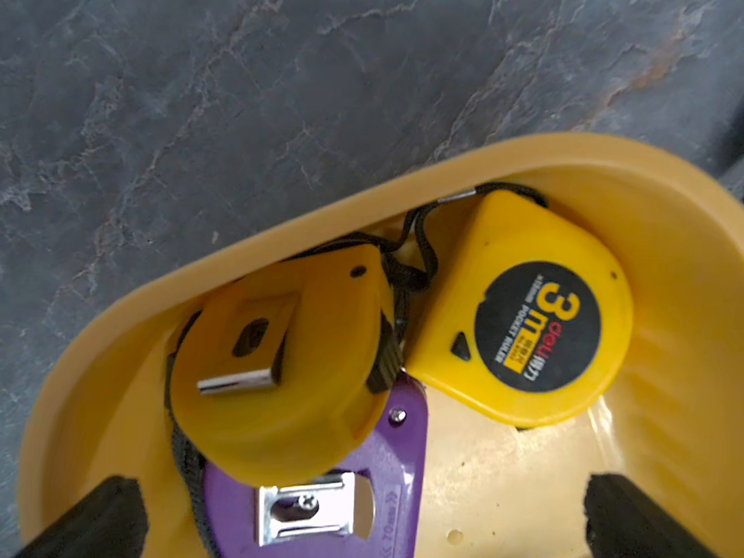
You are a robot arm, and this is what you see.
Find the gripper displacement, left-right and up-down in the camera view, that aligns it with the purple tape measure seen at x=315, y=542. Answer in a sentence.
Answer: The in-plane displacement between the gripper axis and the purple tape measure seen at x=315, y=542 amounts to 0.011 m left and 0.044 m down.
How far must you still advance to be level with the purple tape measure seen at x=315, y=542? Answer in a sentence.
Answer: The approach-axis offset between the TCP and the purple tape measure seen at x=315, y=542 is 0.021 m.
